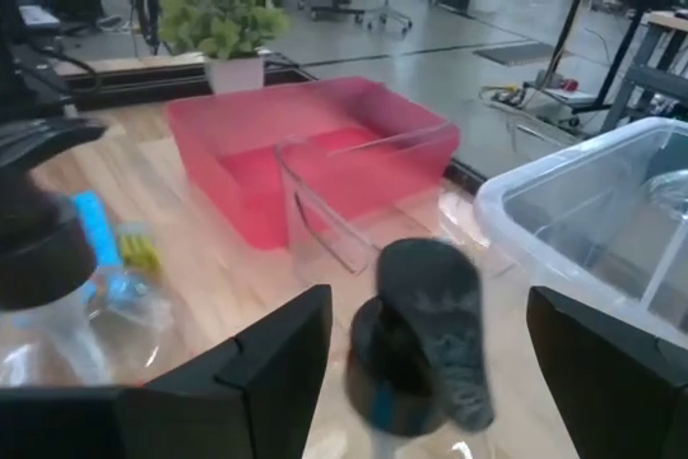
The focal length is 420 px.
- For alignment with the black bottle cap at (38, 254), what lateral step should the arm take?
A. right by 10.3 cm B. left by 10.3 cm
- B.
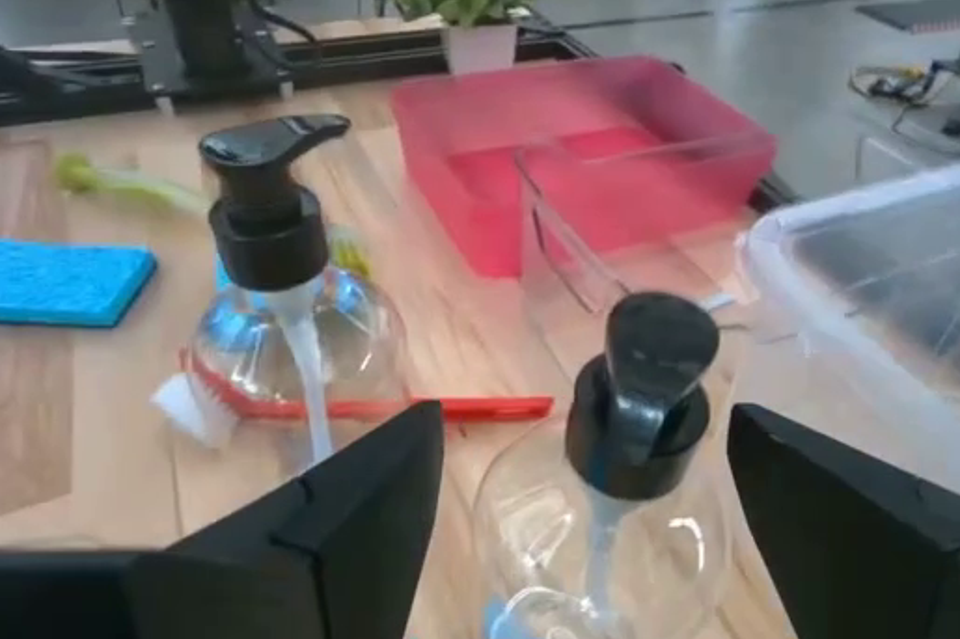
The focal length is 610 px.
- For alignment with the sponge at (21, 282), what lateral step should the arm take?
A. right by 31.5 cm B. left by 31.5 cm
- B.
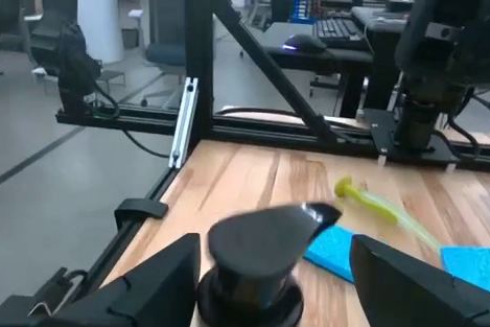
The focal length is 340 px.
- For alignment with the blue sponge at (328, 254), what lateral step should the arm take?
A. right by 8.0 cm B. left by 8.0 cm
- A.
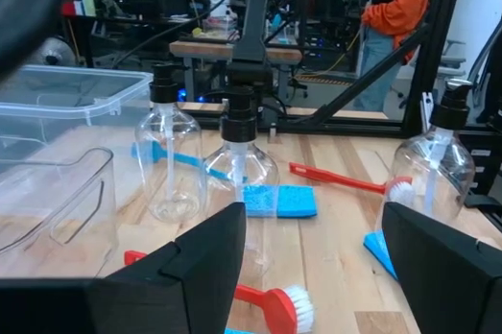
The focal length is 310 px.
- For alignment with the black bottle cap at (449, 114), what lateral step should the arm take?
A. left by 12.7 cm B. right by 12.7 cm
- B.
